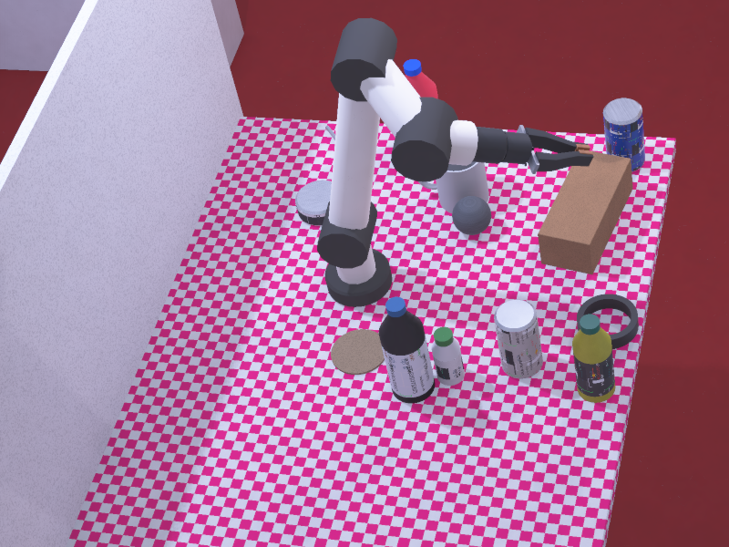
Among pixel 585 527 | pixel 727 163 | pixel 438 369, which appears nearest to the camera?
pixel 585 527

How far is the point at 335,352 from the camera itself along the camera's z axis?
289.2cm

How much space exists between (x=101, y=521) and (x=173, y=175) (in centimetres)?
62.7

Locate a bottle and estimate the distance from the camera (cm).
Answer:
(405,354), 271.2 cm

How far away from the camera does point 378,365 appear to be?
2.86 meters

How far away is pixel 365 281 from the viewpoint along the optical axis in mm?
2944

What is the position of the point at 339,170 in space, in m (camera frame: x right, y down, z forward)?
(-0.039, -0.161, 2.755)

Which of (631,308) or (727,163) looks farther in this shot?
(727,163)

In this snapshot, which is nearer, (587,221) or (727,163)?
(587,221)

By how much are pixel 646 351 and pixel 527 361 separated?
1.17 m

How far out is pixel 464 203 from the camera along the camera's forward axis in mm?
2987

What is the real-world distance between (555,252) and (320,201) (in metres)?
0.44

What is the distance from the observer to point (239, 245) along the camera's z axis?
3098 millimetres

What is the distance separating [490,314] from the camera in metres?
2.90

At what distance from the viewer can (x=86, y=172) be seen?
269.5 cm

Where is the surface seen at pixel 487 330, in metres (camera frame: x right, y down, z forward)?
(0.200, 0.092, 2.877)

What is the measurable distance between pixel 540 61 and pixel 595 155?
1601 mm

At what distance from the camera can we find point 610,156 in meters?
3.00
